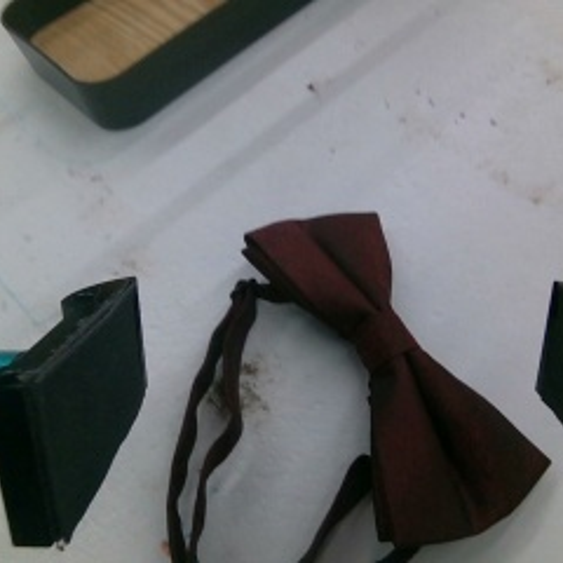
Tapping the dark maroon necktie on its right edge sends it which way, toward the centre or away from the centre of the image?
toward the centre
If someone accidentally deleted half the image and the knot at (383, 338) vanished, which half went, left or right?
right
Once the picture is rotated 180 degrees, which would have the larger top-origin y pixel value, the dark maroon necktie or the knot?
the knot
